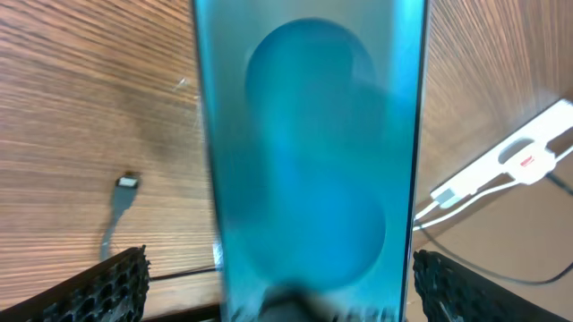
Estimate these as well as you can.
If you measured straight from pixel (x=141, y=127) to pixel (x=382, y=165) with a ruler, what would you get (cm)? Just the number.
12
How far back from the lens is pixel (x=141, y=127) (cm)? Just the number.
15
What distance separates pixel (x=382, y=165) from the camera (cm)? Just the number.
9
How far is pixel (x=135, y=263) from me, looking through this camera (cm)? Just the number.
10
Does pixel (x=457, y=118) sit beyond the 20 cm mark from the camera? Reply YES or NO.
YES
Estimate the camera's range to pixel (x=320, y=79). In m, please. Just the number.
0.08
